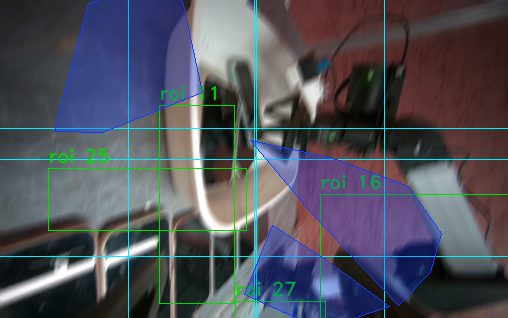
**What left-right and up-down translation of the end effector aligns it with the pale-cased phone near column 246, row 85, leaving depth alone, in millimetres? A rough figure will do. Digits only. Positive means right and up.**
[-11, +47]

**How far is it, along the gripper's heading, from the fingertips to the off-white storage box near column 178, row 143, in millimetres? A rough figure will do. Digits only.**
113

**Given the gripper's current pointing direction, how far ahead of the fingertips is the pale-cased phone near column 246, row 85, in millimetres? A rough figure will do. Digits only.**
314

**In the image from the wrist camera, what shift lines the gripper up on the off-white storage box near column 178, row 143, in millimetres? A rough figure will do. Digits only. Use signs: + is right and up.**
[-78, +15]

